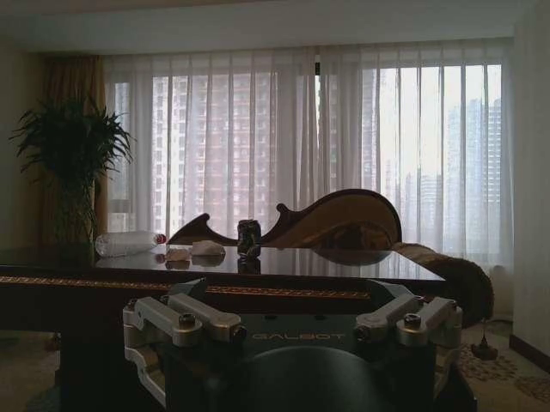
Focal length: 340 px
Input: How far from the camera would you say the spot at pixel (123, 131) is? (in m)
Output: about 2.47 m
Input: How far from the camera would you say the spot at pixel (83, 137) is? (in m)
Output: about 2.29 m
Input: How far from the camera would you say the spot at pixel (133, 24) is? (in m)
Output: about 2.38 m
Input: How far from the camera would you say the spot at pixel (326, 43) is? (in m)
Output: about 2.71 m
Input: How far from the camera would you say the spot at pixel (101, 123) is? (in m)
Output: about 2.33 m
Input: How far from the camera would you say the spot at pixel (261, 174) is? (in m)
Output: about 2.94 m
